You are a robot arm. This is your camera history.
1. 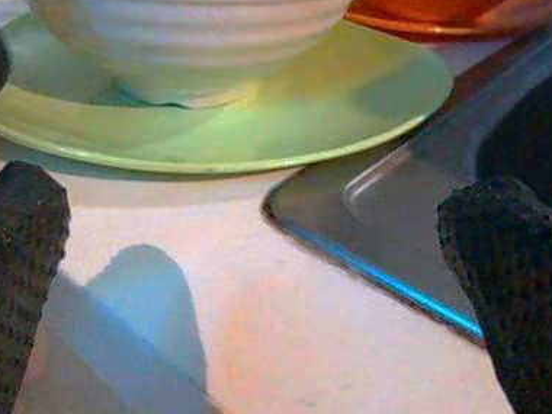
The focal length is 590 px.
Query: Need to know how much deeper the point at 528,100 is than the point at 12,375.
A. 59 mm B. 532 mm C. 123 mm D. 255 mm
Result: D
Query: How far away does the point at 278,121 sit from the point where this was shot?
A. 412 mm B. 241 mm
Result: B
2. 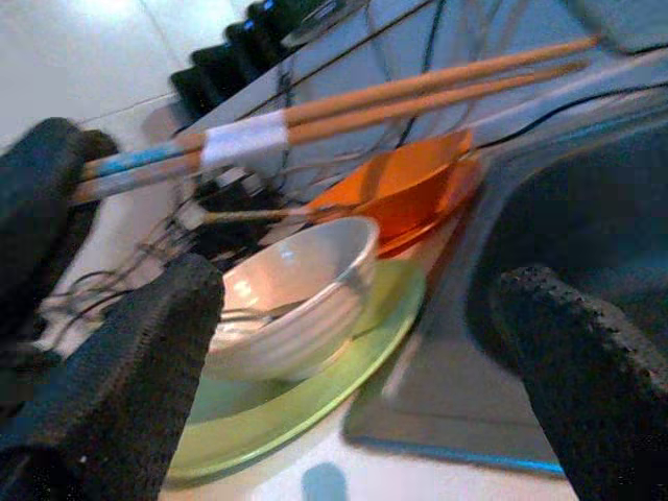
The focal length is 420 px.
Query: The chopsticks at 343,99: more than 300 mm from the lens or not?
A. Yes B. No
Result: B
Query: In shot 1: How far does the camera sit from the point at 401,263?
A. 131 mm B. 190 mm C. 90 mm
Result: B
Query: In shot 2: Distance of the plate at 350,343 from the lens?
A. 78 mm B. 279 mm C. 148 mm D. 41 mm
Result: B
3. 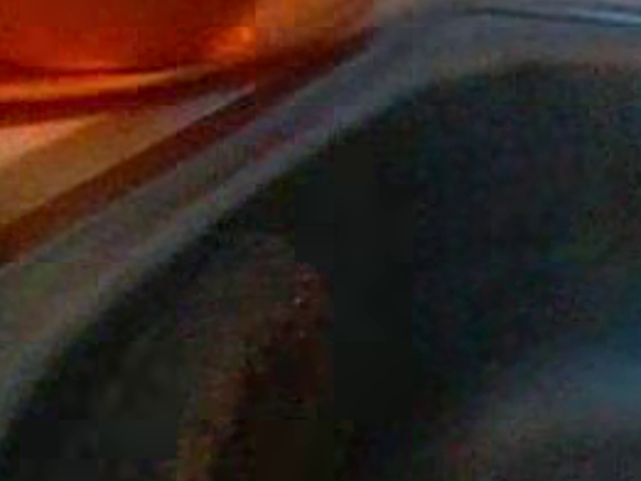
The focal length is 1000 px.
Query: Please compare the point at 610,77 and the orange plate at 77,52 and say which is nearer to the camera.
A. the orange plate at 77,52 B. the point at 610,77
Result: A
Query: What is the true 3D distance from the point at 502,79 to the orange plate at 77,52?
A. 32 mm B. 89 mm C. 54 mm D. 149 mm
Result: D
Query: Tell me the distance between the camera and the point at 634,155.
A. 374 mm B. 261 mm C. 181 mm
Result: A
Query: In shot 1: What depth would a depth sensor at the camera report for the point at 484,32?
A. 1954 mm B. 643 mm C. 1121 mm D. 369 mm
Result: D
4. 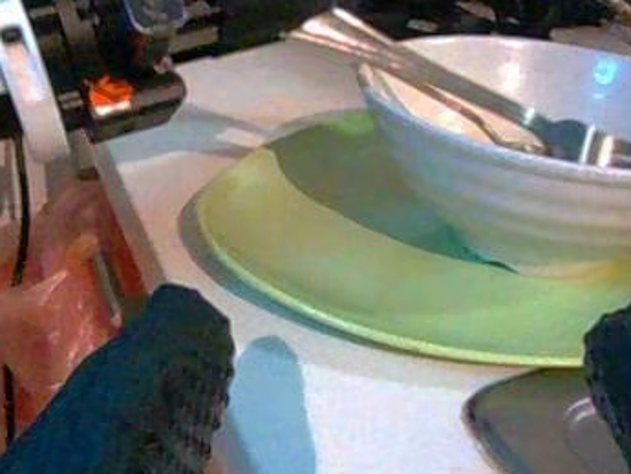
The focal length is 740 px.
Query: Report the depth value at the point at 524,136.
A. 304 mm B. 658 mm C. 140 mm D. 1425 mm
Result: A
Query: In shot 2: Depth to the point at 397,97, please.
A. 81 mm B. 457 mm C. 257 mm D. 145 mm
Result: D
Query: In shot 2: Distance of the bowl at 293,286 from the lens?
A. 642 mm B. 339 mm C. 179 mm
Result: B
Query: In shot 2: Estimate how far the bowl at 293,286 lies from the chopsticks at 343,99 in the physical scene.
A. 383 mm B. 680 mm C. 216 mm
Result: C
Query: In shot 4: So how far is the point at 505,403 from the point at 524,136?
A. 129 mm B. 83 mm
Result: A
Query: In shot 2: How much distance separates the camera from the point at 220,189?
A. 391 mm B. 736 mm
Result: B
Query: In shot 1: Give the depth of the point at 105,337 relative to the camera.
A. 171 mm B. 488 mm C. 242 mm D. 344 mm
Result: A
